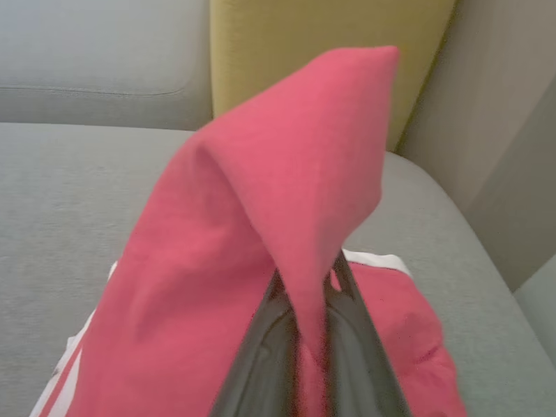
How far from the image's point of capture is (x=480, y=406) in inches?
9.02

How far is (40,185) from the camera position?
0.32m

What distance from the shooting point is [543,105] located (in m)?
0.33

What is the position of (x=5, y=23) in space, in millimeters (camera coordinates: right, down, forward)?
(-452, -308, 599)

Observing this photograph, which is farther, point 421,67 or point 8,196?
point 421,67

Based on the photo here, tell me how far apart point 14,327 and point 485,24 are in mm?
536

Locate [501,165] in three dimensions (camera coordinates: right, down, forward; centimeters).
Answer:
(26.4, -5.1, 38.3)

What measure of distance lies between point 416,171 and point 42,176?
1.392 feet

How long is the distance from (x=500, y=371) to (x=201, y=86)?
1.932 ft

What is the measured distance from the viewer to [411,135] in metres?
0.54

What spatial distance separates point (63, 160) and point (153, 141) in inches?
3.55

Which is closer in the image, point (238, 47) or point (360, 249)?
point (360, 249)

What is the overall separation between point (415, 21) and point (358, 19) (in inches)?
3.04

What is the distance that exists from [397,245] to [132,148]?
0.978ft

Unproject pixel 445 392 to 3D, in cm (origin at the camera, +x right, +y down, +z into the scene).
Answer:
(11.0, 12.1, 21.1)

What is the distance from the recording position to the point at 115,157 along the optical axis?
366 millimetres

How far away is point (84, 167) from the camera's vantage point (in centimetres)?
34.5

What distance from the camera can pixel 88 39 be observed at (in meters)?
0.61

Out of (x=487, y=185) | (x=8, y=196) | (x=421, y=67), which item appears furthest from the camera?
(x=421, y=67)

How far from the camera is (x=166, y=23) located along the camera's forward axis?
0.74m

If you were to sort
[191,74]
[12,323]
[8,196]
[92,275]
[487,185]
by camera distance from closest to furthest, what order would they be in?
1. [12,323]
2. [92,275]
3. [8,196]
4. [487,185]
5. [191,74]

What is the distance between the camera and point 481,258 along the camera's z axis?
0.34 metres

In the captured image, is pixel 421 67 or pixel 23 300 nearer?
pixel 23 300
